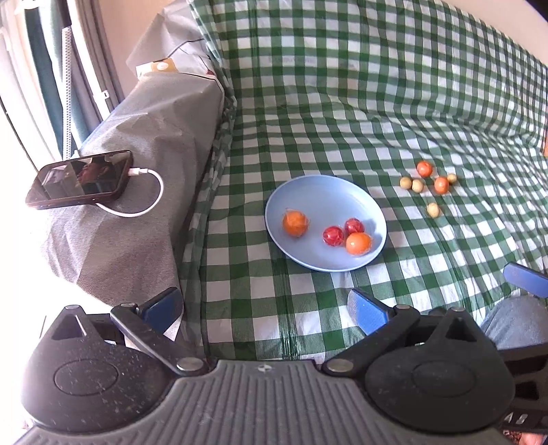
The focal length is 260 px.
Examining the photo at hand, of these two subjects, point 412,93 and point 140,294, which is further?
point 412,93

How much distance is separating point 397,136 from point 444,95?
0.273m

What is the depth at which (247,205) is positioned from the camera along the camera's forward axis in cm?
43.3

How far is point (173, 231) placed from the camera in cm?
29.4

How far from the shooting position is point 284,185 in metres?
0.435

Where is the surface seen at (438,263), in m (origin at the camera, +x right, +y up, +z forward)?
(0.291, -0.059, 0.358)

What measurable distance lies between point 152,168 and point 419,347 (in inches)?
13.10

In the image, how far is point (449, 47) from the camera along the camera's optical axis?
18.88 inches

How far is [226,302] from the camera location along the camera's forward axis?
1.070ft

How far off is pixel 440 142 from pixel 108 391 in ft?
2.636

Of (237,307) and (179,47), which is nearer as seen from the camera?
(237,307)

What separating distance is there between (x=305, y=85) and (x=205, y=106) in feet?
1.048

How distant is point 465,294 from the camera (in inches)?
12.51

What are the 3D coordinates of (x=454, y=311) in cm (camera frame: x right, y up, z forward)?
(7.7, -3.4, 7.9)

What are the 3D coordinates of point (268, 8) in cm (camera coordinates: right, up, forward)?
(0.4, 57.4, 48.2)

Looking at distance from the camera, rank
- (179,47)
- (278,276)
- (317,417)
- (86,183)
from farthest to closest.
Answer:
(179,47)
(278,276)
(86,183)
(317,417)

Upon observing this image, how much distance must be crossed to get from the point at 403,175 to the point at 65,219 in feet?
1.955

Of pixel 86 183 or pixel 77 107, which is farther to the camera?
pixel 77 107

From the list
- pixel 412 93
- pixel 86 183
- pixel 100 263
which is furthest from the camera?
pixel 412 93

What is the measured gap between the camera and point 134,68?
1.781ft

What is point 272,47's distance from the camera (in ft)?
1.813

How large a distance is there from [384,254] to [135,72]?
2.463 ft

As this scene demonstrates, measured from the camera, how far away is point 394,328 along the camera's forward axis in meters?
0.076
